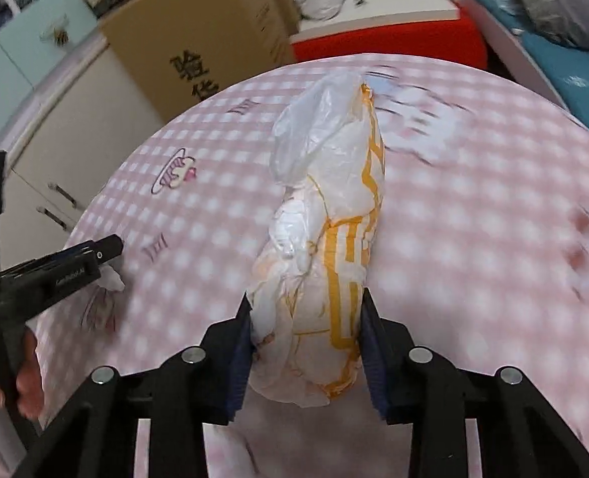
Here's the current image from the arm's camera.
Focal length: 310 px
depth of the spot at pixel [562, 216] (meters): 0.139
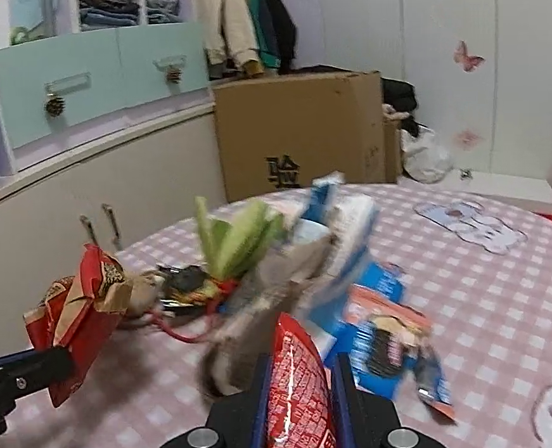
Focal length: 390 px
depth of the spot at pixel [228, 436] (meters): 0.077
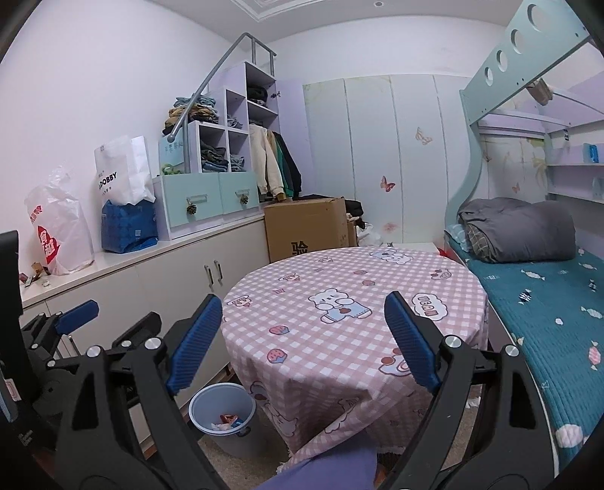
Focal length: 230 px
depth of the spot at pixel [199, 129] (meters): 1.099
